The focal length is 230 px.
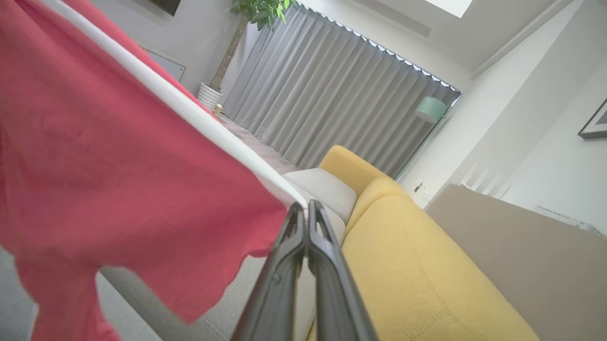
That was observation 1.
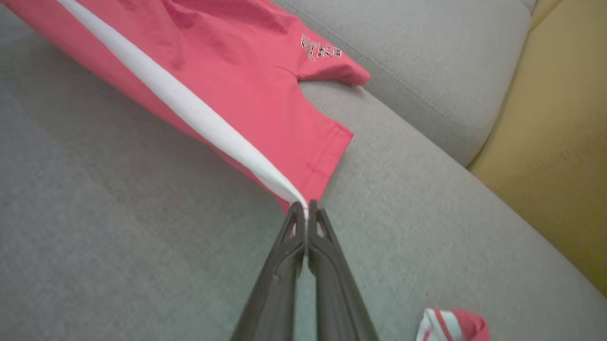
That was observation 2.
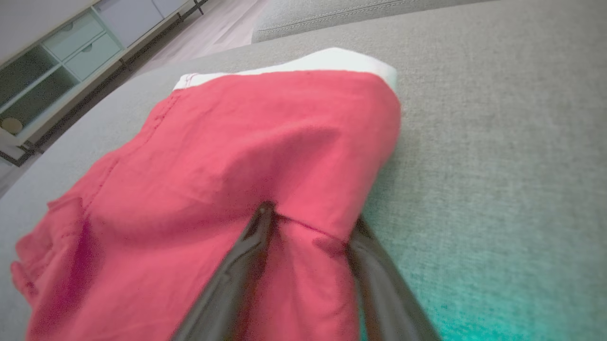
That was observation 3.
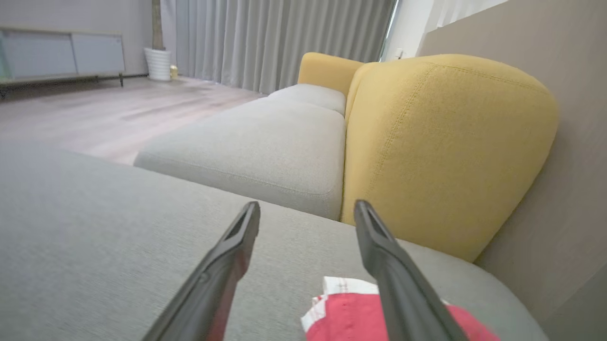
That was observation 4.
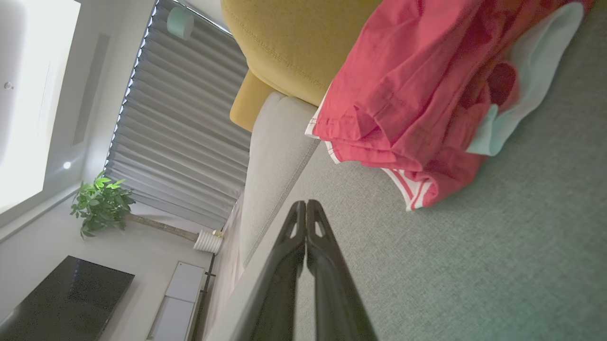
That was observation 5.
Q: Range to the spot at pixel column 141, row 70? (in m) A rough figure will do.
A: 3.2 m
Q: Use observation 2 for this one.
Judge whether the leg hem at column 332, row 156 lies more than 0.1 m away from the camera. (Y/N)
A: Y
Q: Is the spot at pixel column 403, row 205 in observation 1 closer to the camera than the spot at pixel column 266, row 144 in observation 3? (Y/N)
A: N
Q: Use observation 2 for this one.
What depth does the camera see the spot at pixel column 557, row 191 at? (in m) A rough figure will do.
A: 0.3 m
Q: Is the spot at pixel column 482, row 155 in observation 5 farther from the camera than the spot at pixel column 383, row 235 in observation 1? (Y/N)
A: N
